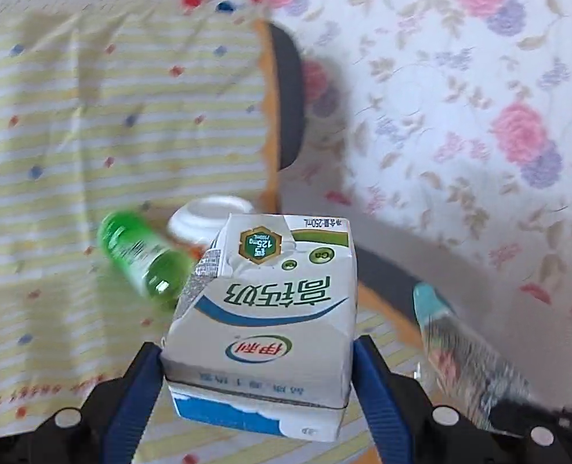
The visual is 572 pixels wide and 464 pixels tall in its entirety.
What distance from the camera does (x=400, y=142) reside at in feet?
2.302

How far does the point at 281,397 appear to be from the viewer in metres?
0.101

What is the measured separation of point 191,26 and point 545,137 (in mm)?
604

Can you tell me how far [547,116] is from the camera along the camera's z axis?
476 millimetres

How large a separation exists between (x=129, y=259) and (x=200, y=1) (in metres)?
0.619

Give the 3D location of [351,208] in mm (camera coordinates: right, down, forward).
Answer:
(154, -55, 834)

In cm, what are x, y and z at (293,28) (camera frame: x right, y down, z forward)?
(2.8, -51.7, 79.9)

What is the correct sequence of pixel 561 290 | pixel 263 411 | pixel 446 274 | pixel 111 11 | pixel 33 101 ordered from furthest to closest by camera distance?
pixel 446 274 > pixel 561 290 > pixel 111 11 > pixel 33 101 > pixel 263 411

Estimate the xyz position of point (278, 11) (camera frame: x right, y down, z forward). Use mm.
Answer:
(-8, -581, 809)

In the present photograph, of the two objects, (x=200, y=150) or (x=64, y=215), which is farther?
(x=200, y=150)

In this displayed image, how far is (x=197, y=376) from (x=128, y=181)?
39.9 cm

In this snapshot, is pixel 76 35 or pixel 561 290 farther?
pixel 561 290

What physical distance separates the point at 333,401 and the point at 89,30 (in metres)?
0.497

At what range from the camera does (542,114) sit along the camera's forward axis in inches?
19.03

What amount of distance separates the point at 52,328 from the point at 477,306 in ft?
2.397

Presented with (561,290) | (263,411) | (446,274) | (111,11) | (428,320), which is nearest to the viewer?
(263,411)

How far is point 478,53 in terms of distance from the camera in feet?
1.749

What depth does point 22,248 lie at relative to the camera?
369 mm

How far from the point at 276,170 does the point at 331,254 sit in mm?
416

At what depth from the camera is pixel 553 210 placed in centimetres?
50.7

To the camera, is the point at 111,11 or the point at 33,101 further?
the point at 111,11

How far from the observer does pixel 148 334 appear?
310 millimetres

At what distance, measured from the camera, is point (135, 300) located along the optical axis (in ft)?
1.172
